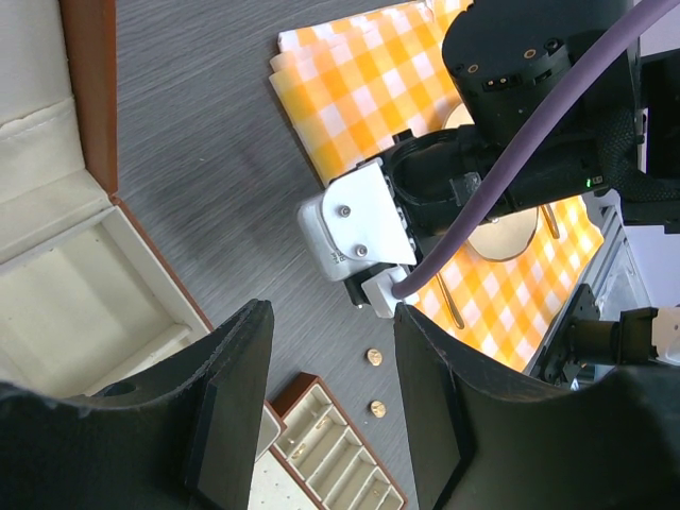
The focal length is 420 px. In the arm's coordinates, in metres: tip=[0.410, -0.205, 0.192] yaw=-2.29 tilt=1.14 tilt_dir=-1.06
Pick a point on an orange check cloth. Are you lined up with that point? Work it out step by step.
Orange check cloth: pixel (359, 79)
Going straight down, the gripper lands at: (186, 314)
Offset right in the image ≈ 0.147 m
Offset up in the image ≈ 0.225 m
Image right, in the arm's axes = (cos(yaw), sin(yaw)) = (cos(-2.29), sin(-2.29)) = (-0.659, -0.752)
Image up, in the arm's axes = (-sin(yaw), cos(yaw)) = (0.752, -0.659)
Move = offset right · image right + offset up · image up = 0.147 · (-0.659, -0.752) + 0.225 · (0.752, -0.659) = (0.072, -0.259) m
New position = tip + move = (0.410, -0.205) + (0.072, -0.259) = (0.482, -0.464) m
Length of the move = √(0.072² + (-0.259)²) = 0.269 m
Lined up (within 0.02 m)? 0.269 ≥ 0.02, so no
